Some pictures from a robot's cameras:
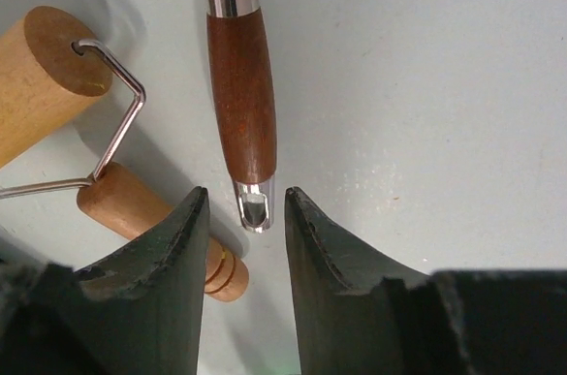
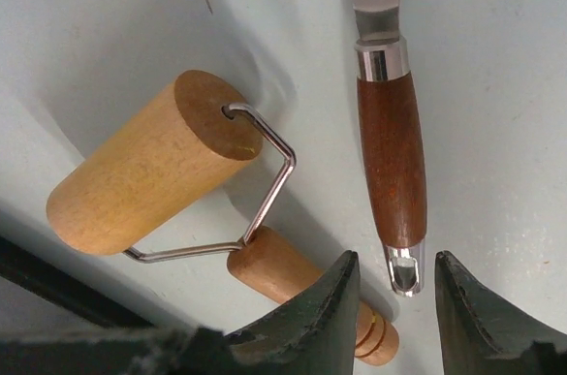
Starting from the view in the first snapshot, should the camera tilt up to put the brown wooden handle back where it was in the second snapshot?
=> Yes.
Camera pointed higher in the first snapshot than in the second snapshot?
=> No.
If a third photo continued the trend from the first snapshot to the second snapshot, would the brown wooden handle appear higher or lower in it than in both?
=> Lower.
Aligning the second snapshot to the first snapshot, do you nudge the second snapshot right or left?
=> Left.
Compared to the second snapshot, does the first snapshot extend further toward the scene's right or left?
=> Right.
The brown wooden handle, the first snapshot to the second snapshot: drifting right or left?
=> Right.
